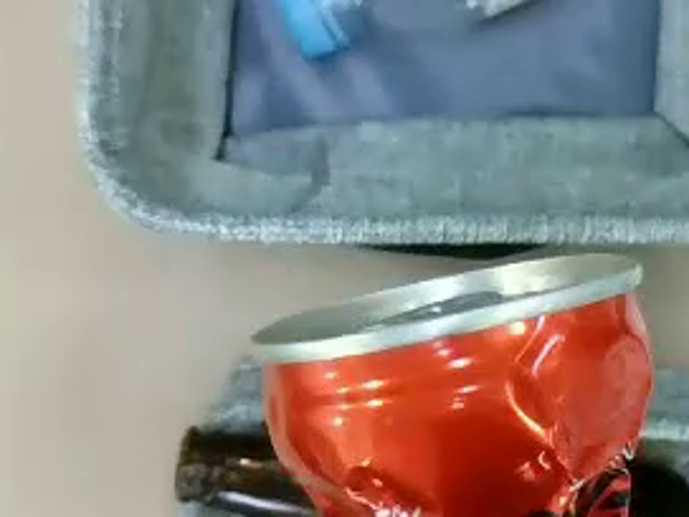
Q: Now determine: the surface at (74, 515) or the surface at (257, 62), which is farther from the camera?
A: surface at (74, 515)
Q: Please verify whether the lens is less than 0.17 m from the surface at (269, 3).
A: no
Q: Any idea how far the surface at (257, 62) is from the surface at (153, 282)? Measure in m. Leave out the unit.
A: 0.099
Q: Please tell me the depth of the surface at (46, 133) as seen from the camera. Measure in m. Leave out the unit.
A: 0.368
Q: Need depth of the surface at (153, 282) from the camera. Measure in m. Leave out the unit.
A: 0.374
Q: How far away does the surface at (208, 406) sit from the point where this was shot? Measure in m. Leave out the unit.
A: 0.381
